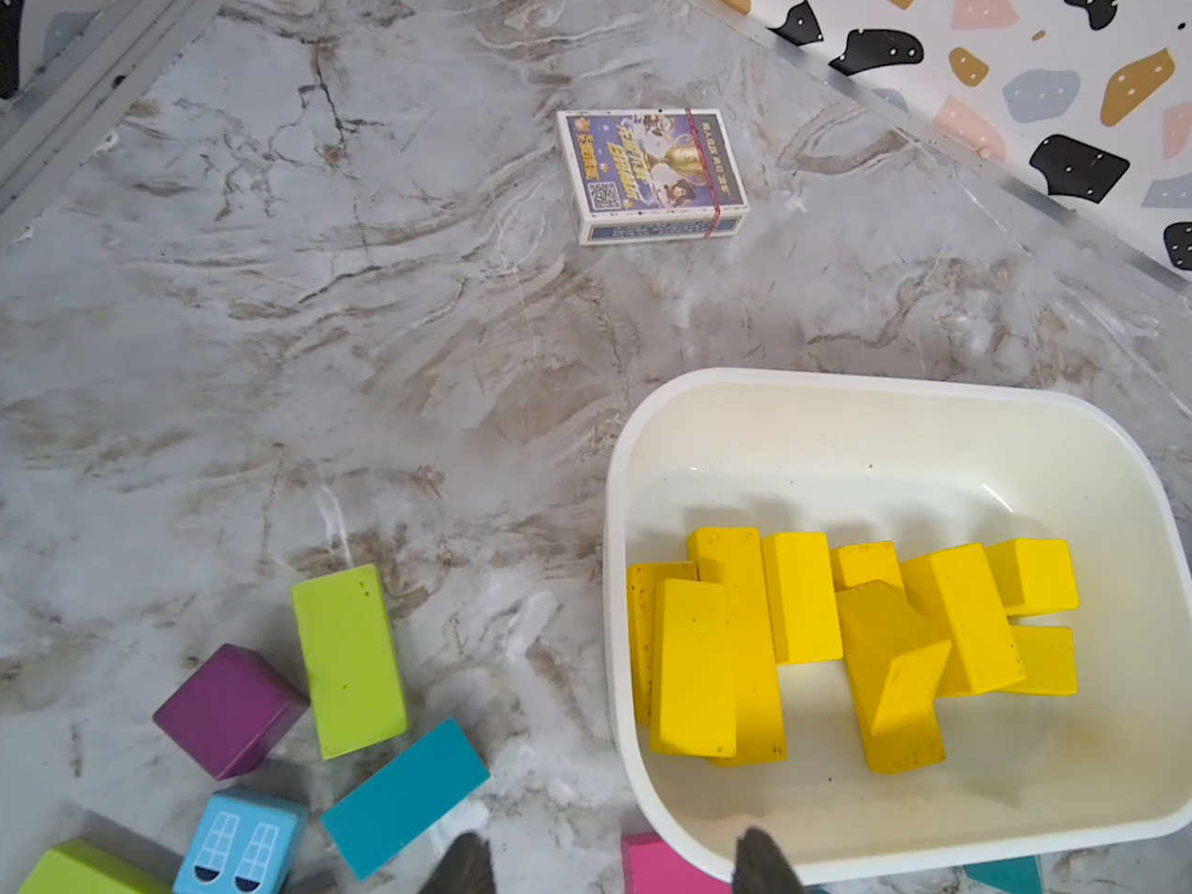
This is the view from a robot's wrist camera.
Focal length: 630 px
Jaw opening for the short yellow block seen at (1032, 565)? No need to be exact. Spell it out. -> three centimetres
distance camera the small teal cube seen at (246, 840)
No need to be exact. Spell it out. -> twenty centimetres
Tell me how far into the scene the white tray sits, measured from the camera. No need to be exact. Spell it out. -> thirty centimetres
